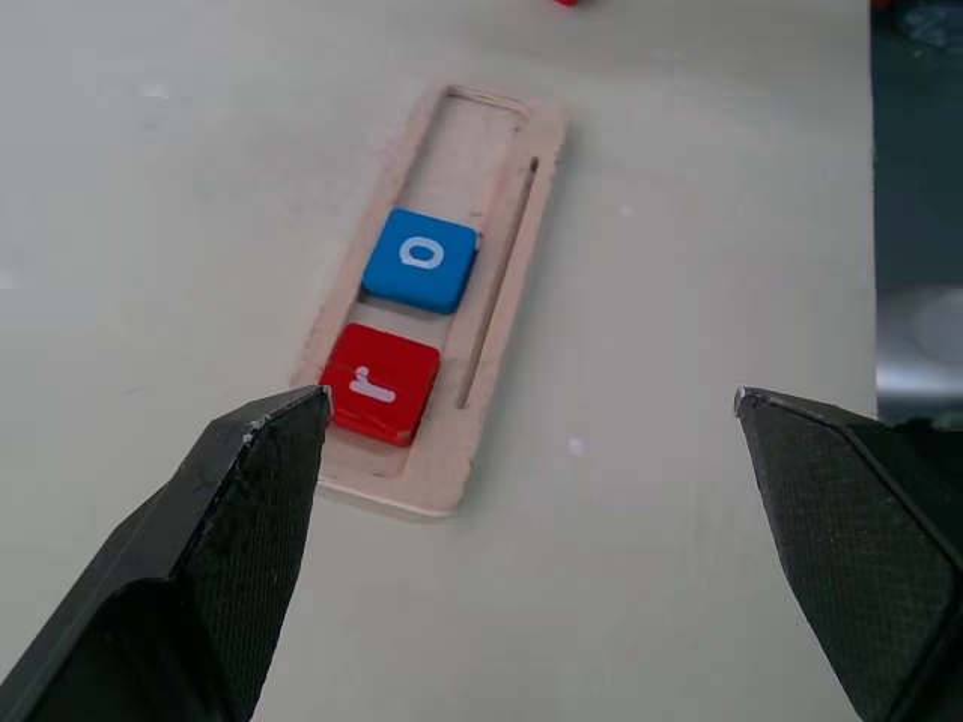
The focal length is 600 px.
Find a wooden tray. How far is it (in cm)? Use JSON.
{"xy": [476, 158], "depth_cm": 22.8}
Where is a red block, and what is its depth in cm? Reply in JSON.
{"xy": [379, 375], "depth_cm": 17.9}
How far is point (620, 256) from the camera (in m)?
0.215
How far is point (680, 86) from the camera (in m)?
0.255
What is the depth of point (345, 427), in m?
0.175
